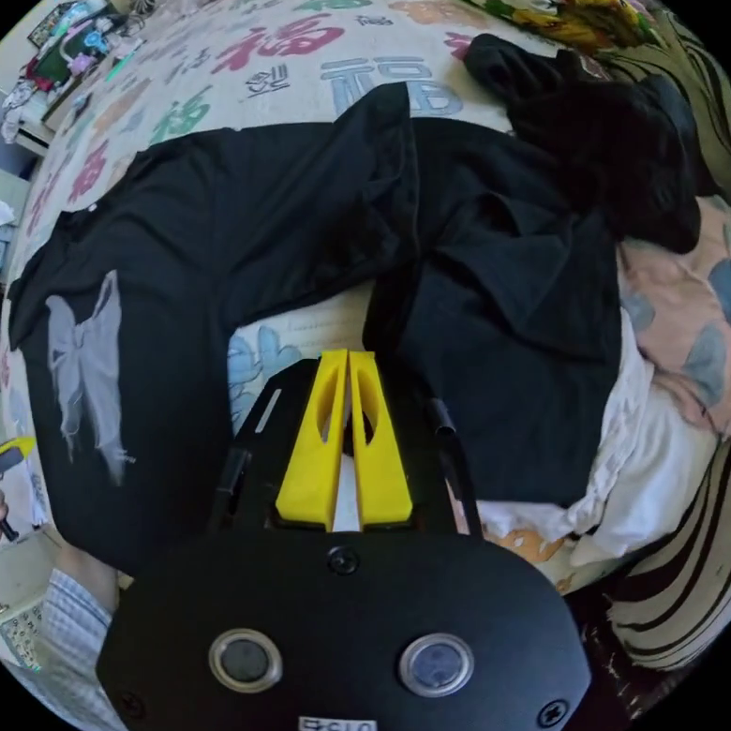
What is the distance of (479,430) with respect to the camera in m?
0.190

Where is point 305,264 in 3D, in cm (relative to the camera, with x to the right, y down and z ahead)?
(-5.3, -9.1, 22.3)

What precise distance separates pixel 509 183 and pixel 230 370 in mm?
320

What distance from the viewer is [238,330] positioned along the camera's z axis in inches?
9.34

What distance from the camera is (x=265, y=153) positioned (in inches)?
8.56

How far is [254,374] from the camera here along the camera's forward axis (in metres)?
0.237

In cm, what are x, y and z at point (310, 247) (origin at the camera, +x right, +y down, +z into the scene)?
(-4.9, -10.7, 22.3)

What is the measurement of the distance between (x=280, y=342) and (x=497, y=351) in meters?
0.188

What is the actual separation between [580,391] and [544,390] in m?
0.038

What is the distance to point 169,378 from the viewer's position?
0.780ft

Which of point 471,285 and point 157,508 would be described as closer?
point 471,285

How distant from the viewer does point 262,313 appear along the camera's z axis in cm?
23.2

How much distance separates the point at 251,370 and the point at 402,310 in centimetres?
15.8

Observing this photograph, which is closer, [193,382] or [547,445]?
[547,445]

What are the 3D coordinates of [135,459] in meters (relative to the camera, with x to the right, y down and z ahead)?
(-0.299, 0.127, 0.251)

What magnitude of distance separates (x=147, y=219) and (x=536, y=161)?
0.451 meters

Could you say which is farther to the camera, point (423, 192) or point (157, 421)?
point (157, 421)

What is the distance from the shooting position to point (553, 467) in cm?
17.6

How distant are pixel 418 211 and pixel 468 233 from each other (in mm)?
46

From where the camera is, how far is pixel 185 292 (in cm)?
23.3

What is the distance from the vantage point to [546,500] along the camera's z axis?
17.4 centimetres
